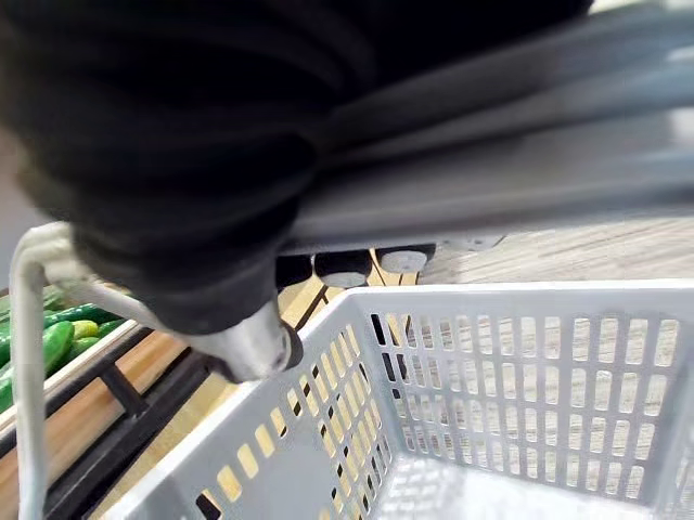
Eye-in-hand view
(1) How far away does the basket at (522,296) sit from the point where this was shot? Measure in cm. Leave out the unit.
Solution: 23.5
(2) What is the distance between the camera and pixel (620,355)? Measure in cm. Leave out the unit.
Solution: 22.0
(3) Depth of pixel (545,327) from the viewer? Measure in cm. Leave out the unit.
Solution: 23.6
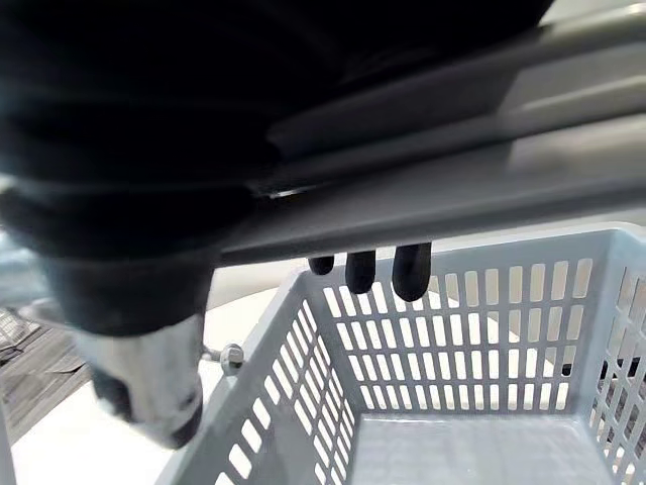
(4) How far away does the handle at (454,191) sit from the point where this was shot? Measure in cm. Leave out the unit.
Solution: 5.5
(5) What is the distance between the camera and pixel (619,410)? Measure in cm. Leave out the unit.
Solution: 23.7
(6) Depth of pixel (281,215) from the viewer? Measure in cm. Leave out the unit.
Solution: 6.8
